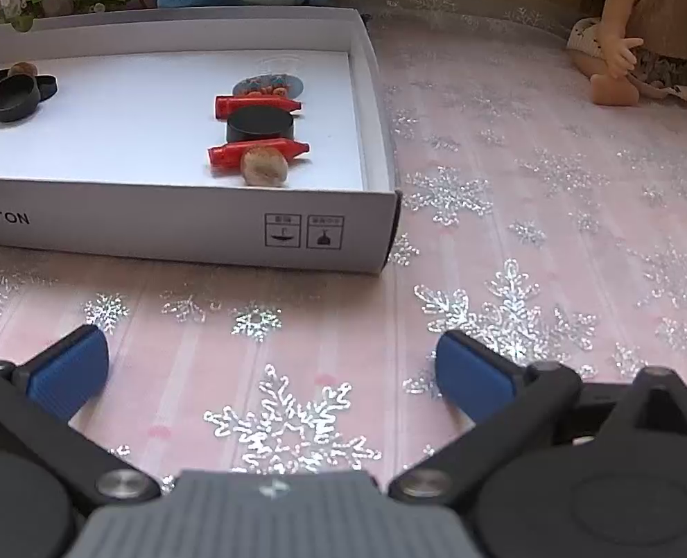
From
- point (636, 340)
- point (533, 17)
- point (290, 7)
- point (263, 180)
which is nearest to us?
point (636, 340)

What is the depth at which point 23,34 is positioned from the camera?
12.31 inches

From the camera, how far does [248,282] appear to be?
17.9 centimetres

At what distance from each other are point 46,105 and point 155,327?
7.82 inches

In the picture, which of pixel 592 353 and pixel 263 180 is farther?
pixel 263 180

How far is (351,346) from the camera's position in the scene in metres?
0.165

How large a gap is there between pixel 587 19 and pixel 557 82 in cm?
10.3

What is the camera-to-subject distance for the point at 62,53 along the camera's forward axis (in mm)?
325

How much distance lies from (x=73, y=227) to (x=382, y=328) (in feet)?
0.372

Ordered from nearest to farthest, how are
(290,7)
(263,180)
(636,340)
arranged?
(636,340) < (263,180) < (290,7)

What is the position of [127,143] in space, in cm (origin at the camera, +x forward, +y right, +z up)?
(23.7, -10.8, 6.7)

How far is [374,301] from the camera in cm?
17.9

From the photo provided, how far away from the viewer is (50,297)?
16.2cm

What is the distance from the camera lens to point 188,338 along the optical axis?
0.524 ft

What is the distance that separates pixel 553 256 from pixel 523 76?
0.199m

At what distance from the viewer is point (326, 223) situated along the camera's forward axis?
6.60 inches

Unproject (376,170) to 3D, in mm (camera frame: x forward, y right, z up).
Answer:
(205, 13, 43)

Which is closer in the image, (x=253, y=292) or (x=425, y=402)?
(x=425, y=402)

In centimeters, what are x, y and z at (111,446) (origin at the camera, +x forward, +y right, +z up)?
(13.0, -6.3, -4.9)

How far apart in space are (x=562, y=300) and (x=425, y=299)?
55 mm

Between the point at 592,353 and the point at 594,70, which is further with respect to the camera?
the point at 594,70

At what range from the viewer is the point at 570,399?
0.083 meters

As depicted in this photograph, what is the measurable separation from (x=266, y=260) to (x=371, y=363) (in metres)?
0.052
